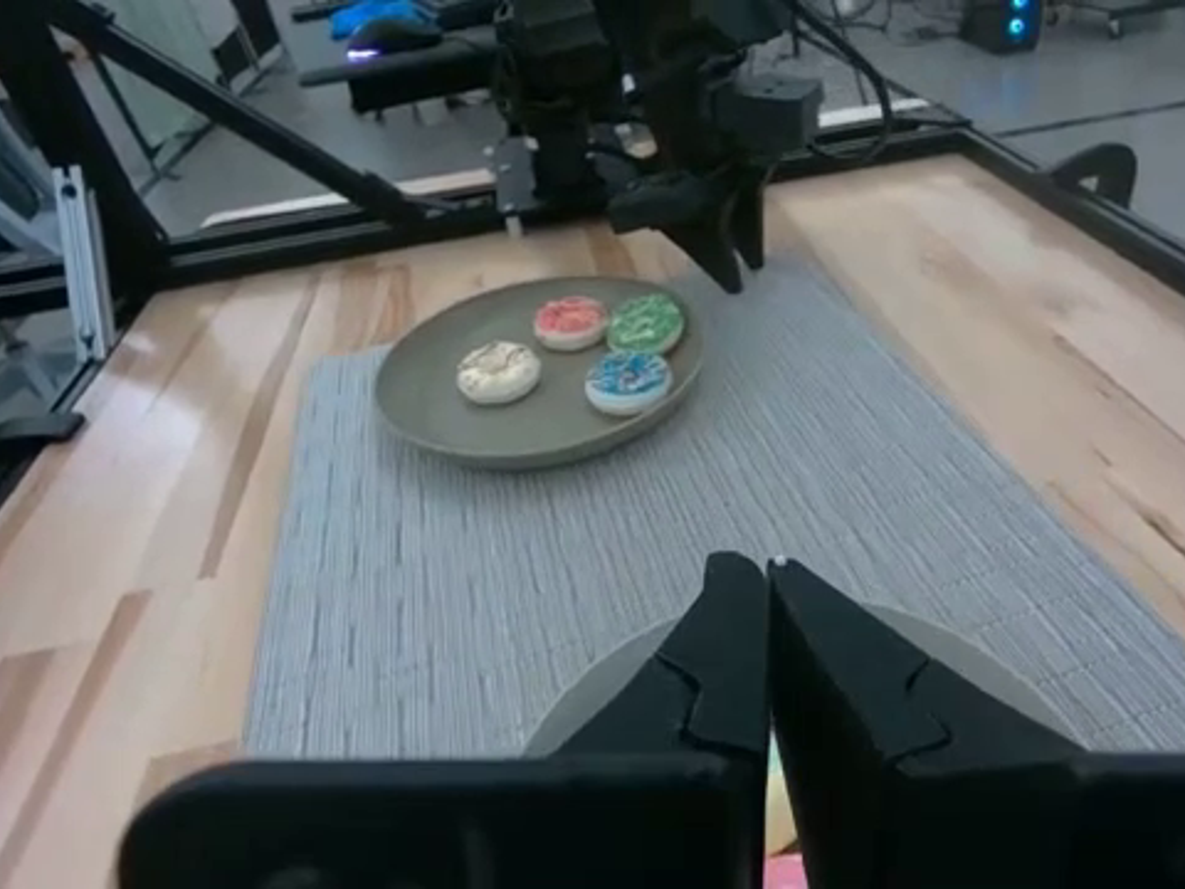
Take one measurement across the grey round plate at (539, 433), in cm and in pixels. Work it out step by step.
Actual size ≈ 19.7 cm
Opposite edges: (376, 406), (703, 341)
Size in the image = sqrt((703 - 376)^2 + (406 - 341)^2) = 333 px
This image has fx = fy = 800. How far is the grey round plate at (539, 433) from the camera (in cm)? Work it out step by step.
Depth = focal length * actual size / size in the image = 800 * 19.7 / 333 = 47.3 cm
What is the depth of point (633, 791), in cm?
3.5
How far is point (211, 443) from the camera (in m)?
0.478
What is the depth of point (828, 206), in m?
0.672
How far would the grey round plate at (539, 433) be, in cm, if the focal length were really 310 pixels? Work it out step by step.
Depth = focal length * actual size / size in the image = 310 * 19.7 / 333 = 18.3 cm
